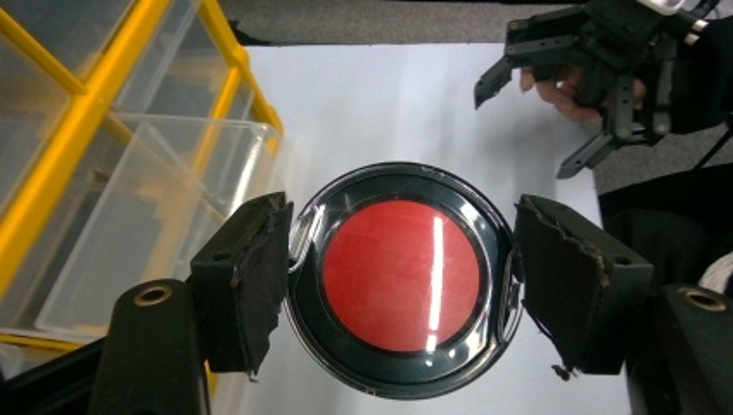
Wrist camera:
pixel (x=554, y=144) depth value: 0.395 m.
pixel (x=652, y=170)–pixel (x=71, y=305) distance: 1.416 m.
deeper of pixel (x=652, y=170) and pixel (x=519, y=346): Pixel (x=652, y=170).
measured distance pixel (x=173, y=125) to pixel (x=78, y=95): 0.048 m.
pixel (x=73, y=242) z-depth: 0.198 m.
